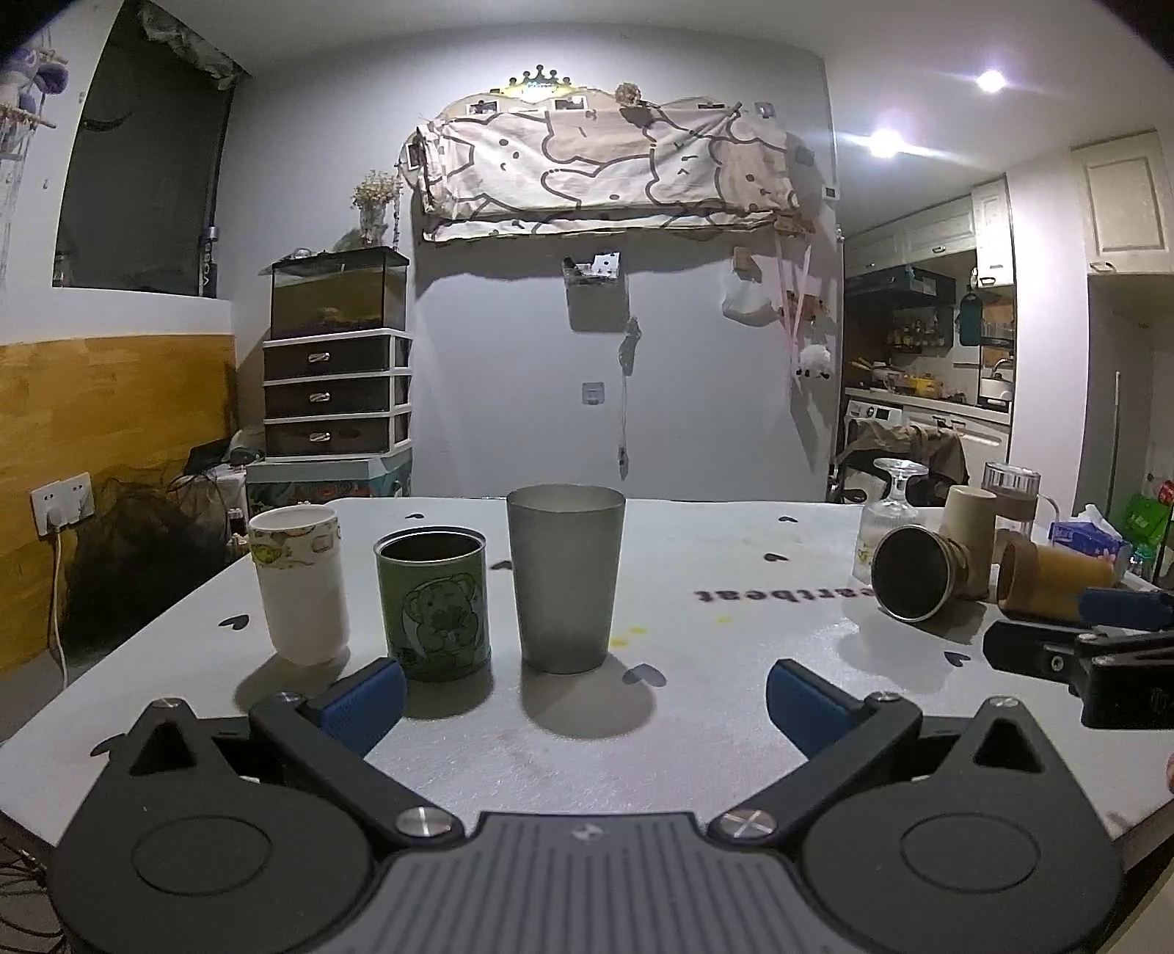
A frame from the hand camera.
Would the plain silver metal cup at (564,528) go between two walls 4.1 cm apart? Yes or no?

No

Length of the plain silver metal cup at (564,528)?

Approximately 12.7 cm

